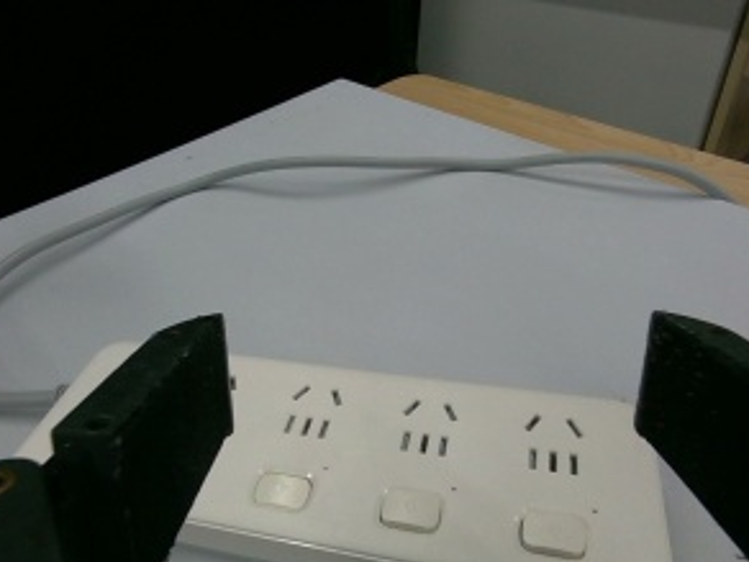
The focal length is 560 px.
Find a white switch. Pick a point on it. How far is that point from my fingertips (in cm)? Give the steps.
Where the fingertips would meet: pixel (430, 340), depth: about 11.2 cm
White switch: pixel (555, 532), depth: about 15.9 cm
Ahead = object depth - fingertip depth = 15.9 - 11.2 = 4.7 cm
Right of the fingertips: about 3.9 cm
Down from the fingertips: about 5.8 cm
Distance = sqrt(ahead^2 + right^2 + down^2) = sqrt(4.7^2 + 3.9^2 + 5.8^2) = 8.4 cm
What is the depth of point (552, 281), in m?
0.284
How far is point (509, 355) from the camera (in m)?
0.249
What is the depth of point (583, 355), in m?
0.246
